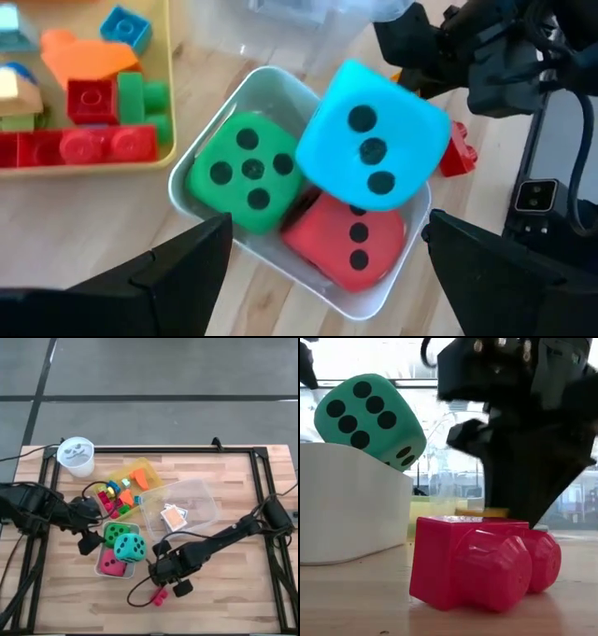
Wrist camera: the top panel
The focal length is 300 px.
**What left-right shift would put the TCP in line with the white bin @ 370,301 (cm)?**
5 cm right

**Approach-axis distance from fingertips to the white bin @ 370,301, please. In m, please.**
0.10 m

